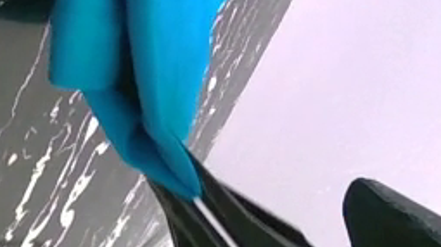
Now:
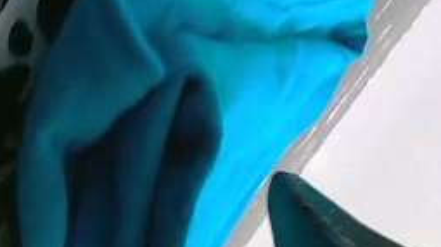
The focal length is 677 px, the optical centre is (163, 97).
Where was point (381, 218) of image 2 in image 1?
out of view
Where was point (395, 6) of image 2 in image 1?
out of view
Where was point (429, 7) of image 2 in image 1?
out of view
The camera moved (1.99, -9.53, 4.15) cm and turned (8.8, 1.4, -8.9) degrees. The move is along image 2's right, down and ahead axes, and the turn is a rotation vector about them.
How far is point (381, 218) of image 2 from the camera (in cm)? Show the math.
In image 1: out of view, so can't triangulate
Depth by eye ≈ 72.6 cm
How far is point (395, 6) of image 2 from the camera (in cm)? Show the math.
In image 1: out of view, so can't triangulate
Depth by eye ≈ 46.4 cm
